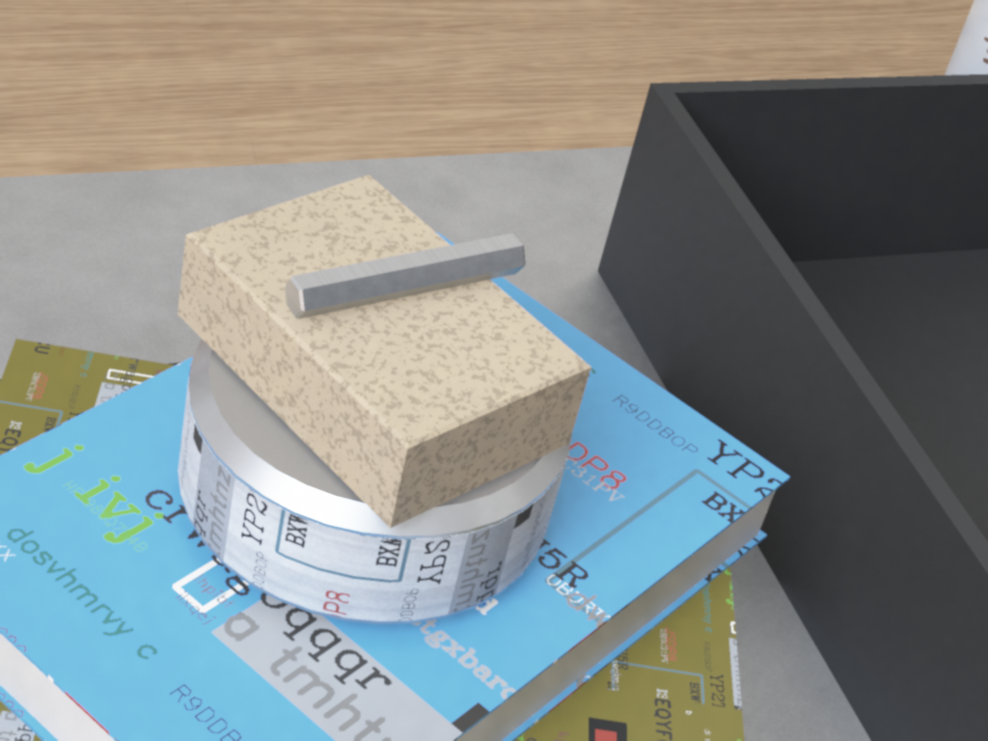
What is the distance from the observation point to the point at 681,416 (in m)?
0.480

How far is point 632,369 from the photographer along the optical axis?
491mm

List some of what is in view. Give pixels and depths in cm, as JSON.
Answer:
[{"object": "box", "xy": [384, 366], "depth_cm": 38.2}]

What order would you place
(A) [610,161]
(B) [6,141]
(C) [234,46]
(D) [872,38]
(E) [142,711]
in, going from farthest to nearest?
(D) [872,38] → (C) [234,46] → (B) [6,141] → (A) [610,161] → (E) [142,711]

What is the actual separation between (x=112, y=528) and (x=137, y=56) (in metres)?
1.854

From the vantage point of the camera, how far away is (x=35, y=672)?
0.389 metres

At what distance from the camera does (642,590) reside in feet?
1.412

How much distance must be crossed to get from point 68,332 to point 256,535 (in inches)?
7.65

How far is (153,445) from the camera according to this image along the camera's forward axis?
0.436m

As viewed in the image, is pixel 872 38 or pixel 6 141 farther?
pixel 872 38

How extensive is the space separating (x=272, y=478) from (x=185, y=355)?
18.9 centimetres

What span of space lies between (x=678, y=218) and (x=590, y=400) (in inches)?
4.82

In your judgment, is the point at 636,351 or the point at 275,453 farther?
the point at 636,351

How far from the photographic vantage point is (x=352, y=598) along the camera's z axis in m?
0.397

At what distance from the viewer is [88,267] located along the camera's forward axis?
59.1 centimetres

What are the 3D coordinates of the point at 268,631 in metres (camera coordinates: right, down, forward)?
(-0.048, 0.055, 0.401)

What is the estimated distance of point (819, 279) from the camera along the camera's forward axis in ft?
2.153

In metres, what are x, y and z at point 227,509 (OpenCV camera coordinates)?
(-0.056, 0.029, 0.398)
